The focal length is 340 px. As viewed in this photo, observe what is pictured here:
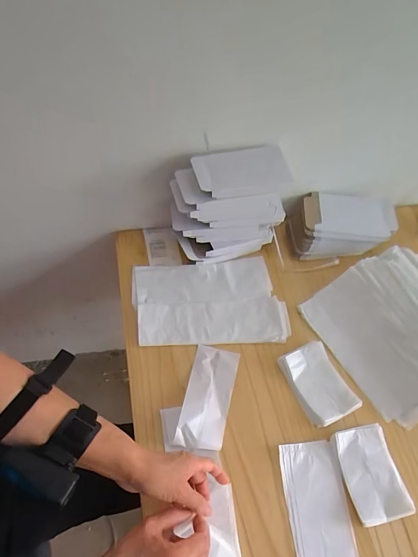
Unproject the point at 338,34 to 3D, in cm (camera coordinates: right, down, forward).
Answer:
(14.5, -25.9, 44.3)

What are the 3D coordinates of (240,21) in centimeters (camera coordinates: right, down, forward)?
(2.9, -21.4, 35.3)

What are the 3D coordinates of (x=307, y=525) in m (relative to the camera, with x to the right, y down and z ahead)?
(0.135, 0.342, 0.408)

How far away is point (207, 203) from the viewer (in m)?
0.580

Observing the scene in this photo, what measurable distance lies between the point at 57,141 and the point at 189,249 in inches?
9.93

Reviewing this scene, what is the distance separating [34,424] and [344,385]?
436 millimetres

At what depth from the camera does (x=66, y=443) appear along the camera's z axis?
0.320 metres

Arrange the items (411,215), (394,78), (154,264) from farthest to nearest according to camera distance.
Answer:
1. (411,215)
2. (154,264)
3. (394,78)

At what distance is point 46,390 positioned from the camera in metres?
0.328

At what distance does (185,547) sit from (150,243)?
51.9cm

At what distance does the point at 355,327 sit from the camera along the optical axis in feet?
1.931

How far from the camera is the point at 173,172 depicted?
2.011 ft

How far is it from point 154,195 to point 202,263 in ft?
0.469

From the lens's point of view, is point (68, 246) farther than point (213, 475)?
Yes

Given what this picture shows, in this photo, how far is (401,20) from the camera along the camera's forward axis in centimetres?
45.8

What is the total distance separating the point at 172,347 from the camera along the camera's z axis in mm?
565

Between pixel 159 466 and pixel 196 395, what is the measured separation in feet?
0.582

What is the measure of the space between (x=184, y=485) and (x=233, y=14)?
0.446m

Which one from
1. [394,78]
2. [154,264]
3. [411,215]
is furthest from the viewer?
[411,215]

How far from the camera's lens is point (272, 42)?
0.396 m

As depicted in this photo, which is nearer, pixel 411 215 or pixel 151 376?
pixel 151 376

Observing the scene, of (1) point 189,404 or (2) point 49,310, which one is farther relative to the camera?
(2) point 49,310

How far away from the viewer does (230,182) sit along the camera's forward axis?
58.8 centimetres
